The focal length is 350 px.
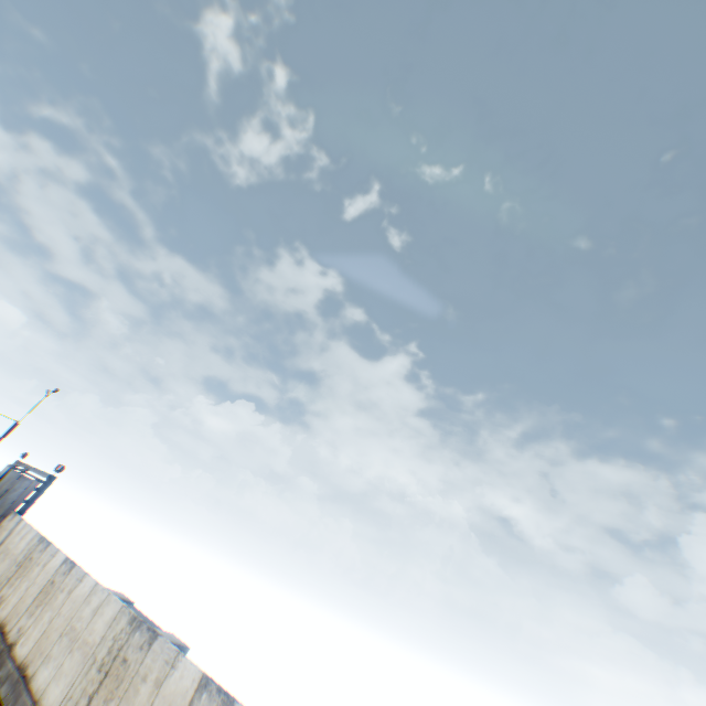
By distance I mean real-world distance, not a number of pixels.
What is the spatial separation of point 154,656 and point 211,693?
2574mm

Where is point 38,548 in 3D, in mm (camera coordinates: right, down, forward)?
(-15223, 9464, 17062)

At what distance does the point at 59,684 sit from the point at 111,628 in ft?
6.28

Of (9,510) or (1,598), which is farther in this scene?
(9,510)

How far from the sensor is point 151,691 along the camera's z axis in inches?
353

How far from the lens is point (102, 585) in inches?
506

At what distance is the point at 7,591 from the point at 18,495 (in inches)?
425

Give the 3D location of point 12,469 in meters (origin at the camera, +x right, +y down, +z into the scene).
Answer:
(-27.60, 9.44, 28.62)

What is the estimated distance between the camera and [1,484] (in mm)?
27203

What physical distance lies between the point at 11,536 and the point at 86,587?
36.4 ft

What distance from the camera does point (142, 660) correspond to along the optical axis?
9734 millimetres

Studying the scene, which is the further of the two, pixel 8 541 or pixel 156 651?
pixel 8 541

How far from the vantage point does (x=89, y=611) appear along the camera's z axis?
39.9ft

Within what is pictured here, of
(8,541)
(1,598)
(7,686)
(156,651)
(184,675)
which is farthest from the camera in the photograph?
(8,541)

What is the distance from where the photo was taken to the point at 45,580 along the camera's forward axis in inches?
584

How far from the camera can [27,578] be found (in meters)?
15.7

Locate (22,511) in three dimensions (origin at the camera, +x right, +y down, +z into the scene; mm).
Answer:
(-20722, 9929, 22141)

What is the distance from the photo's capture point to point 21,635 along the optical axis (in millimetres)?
13164

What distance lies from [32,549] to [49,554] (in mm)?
2104

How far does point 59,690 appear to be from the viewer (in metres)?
10.5

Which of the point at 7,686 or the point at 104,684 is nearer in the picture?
the point at 104,684

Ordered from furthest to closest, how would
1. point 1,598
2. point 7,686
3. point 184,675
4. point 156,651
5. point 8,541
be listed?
point 8,541 > point 1,598 > point 7,686 > point 156,651 > point 184,675

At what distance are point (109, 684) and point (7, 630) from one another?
8.18 meters
